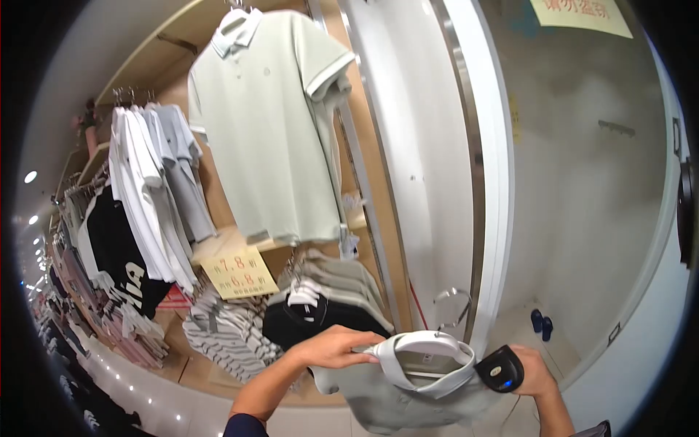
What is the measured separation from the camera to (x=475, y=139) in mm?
498

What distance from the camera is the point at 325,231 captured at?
0.60 metres

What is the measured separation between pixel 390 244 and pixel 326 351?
32.29 inches

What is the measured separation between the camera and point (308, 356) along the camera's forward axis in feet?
1.03

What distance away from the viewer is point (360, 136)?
88.8 cm

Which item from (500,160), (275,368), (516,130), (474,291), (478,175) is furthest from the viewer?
(516,130)

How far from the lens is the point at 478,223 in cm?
60.0

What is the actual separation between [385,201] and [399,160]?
0.23 meters

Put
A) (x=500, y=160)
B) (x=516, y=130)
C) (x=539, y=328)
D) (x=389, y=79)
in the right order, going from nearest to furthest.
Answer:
(x=500, y=160)
(x=389, y=79)
(x=516, y=130)
(x=539, y=328)

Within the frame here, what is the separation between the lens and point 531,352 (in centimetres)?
23.7

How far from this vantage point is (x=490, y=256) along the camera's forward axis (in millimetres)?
610

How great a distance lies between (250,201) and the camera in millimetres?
622

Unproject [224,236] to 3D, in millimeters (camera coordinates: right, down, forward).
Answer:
(-595, 105, 875)

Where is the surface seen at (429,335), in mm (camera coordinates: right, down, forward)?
(108, 179, 280)

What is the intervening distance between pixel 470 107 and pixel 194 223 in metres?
1.17

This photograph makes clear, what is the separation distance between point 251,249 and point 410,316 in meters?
1.10

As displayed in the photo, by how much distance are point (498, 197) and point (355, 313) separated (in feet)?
2.09

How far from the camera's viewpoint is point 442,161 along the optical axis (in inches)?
37.68

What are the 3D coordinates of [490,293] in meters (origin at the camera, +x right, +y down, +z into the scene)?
(0.482, 0.287, 0.656)

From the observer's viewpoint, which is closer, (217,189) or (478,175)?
(478,175)

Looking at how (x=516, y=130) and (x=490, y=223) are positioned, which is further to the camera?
(x=516, y=130)

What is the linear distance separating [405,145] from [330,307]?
784 millimetres
